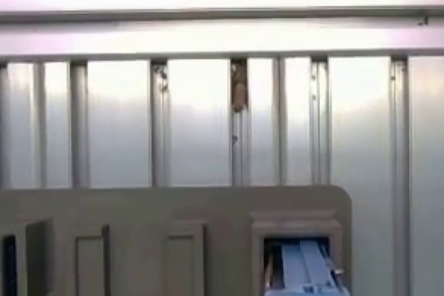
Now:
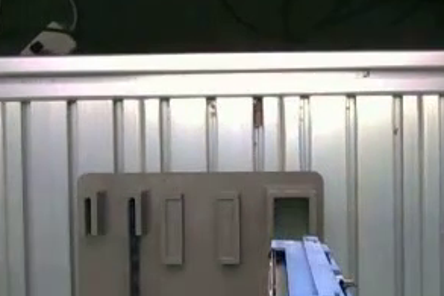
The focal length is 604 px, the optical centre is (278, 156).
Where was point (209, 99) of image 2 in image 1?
[156, 62]
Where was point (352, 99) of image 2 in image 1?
[400, 62]
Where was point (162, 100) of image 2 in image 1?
[75, 65]
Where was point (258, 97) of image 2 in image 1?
[239, 59]
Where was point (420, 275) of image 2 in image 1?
out of view
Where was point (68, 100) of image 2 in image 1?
out of view
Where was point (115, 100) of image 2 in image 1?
out of view
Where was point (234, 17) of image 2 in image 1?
out of view
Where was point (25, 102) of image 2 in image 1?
out of view
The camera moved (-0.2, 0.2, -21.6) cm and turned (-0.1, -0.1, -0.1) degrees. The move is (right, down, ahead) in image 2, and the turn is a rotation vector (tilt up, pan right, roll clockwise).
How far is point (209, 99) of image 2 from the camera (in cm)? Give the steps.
Same point in image 1: (156, 62)
Lens distortion: small
Corrected for the turn = (156, 62) rotated by (0.1, 0.1, 0.1) degrees = (157, 61)
Parallax in x = 157 − 209 = -52 px
Pixels from centre = 157 − 278 = -121 px
Depth = (focal length × move right − pixels from centre × move ahead) / parallax = (604 × (-0.2) − (-121) × (-21.6)) / (-52) = (-120.8 − 2613.6) / (-52) = -2734.4 / (-52) = 52.6 cm
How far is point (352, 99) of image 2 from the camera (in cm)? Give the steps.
Same point in image 1: (400, 62)
Lens distortion: small
Corrected for the turn = (400, 62) rotated by (0.1, 0.1, 0.1) degrees = (401, 61)
Parallax in x = 401 − 352 = 49 px
Pixels from centre = 401 − 278 = 123 px
Depth = (focal length × move right − pixels from centre × move ahead) / parallax = (604 × (-0.2) − 123 × (-21.6)) / 49 = (-120.8 − (-2656.8)) / 49 = 2536 / 49 = 51.8 cm
